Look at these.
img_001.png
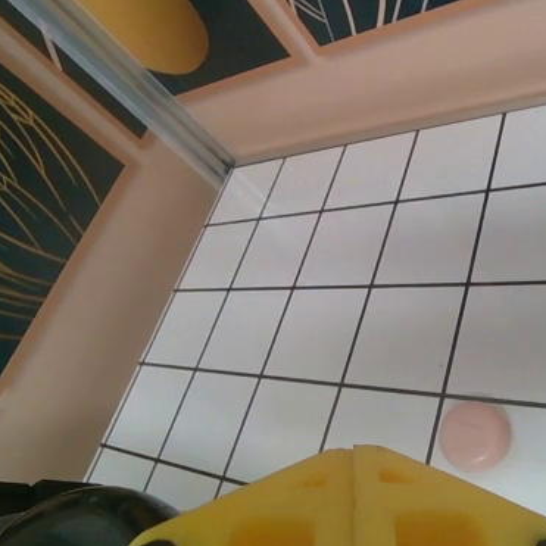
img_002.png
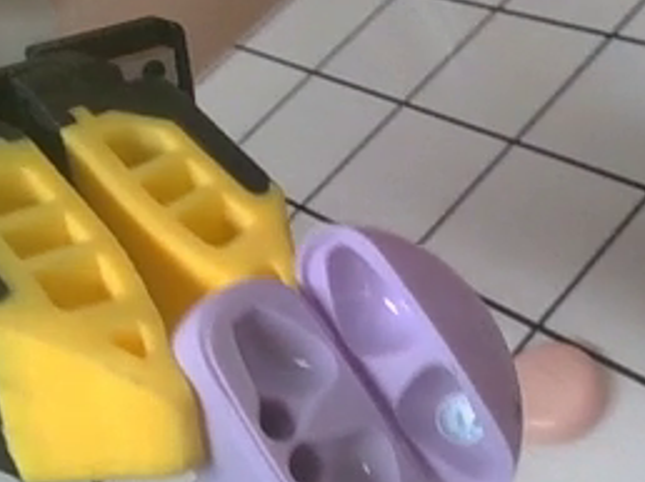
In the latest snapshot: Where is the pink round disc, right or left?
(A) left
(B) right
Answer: (B) right
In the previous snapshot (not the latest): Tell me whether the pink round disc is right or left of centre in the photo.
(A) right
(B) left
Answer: (A) right
